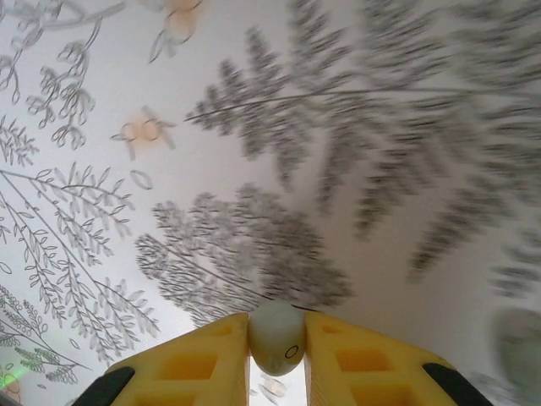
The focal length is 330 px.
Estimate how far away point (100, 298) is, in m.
0.132
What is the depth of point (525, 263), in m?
0.082
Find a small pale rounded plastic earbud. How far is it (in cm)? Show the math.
Pixel: (276, 328)
Edge pixels: (274, 301), (279, 376)
Size in pixels = sqrt((279 - 274)^2 + (376 - 301)^2) = 75 px
Physical size: about 1.9 cm
Distance = focal length * physical size / size in pixels = 330 * 1.9 / 75 = 8.4 cm
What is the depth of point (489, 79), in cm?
7.8
